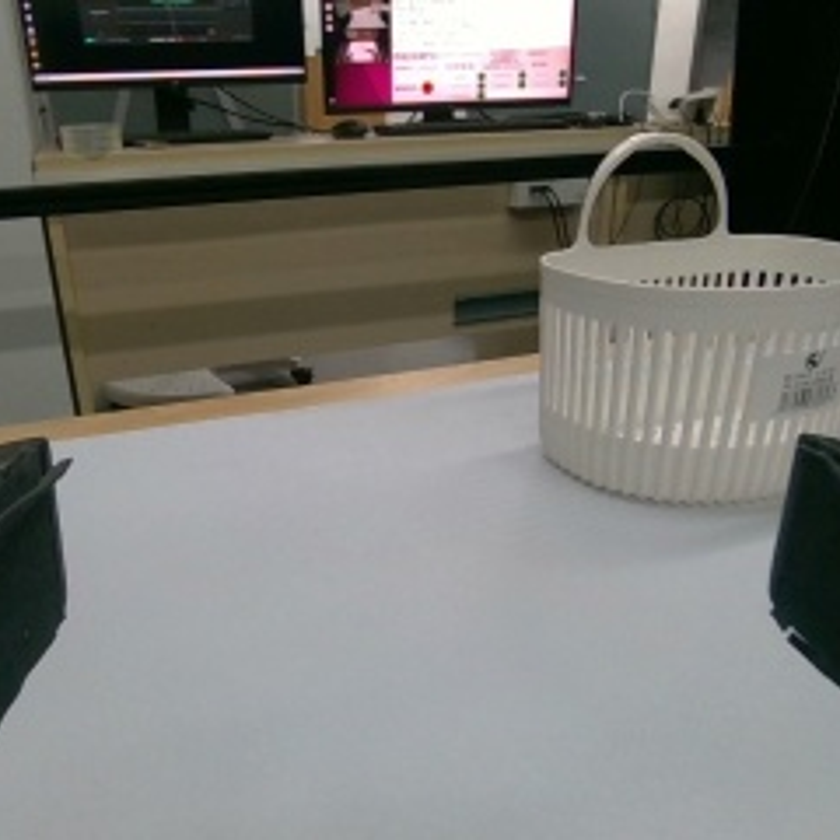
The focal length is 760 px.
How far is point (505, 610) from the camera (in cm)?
27.8
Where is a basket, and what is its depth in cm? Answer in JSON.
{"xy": [712, 330], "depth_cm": 30.8}
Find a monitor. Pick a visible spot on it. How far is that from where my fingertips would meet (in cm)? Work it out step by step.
Where the fingertips would meet: pixel (398, 470), depth ≈ 11.4 cm
Monitor: pixel (432, 57), depth ≈ 173.7 cm
Ahead = object depth − fingertip depth = 173.7 − 11.4 = 162.3 cm
Right of the fingertips ≈ 21.6 cm
Down from the fingertips ≈ -84.0 cm
Total distance = √(ahead² + right² + down²) = √(162.3² + 21.6² + (-84.0)²) = 184.0 cm
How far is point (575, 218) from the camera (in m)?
1.648
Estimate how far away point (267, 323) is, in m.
1.535
